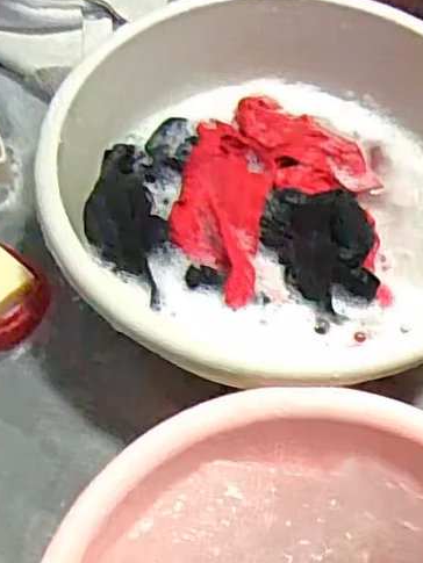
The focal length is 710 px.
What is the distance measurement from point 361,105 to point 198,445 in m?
0.42

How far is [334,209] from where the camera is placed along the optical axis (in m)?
0.62

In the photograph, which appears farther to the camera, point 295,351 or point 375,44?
point 375,44

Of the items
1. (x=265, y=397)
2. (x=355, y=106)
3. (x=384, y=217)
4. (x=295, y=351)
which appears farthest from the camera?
(x=355, y=106)

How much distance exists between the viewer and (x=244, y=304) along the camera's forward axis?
1.965 feet

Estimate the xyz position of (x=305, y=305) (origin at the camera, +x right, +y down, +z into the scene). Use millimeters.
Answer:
(80, 21, 603)

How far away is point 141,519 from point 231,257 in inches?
9.56

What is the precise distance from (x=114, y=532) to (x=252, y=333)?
20.7cm

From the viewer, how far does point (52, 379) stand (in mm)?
621

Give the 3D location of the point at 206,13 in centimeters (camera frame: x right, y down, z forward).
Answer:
(-0.5, -24.5, 67.2)

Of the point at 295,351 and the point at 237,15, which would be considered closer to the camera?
the point at 295,351

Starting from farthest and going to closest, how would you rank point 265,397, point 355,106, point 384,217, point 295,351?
point 355,106 → point 384,217 → point 295,351 → point 265,397

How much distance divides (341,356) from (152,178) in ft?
0.81

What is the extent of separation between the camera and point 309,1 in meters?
0.67

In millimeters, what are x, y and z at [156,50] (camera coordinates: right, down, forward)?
(-52, -215, 681)

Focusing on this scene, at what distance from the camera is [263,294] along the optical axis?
0.60 metres

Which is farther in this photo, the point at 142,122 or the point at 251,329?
the point at 142,122

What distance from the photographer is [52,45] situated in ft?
2.66

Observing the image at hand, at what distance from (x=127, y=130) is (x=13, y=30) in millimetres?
232

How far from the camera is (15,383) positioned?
0.62 m

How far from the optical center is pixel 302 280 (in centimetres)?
61.1

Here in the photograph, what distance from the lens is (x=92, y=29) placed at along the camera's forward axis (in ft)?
2.73

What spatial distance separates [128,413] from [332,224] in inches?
9.51
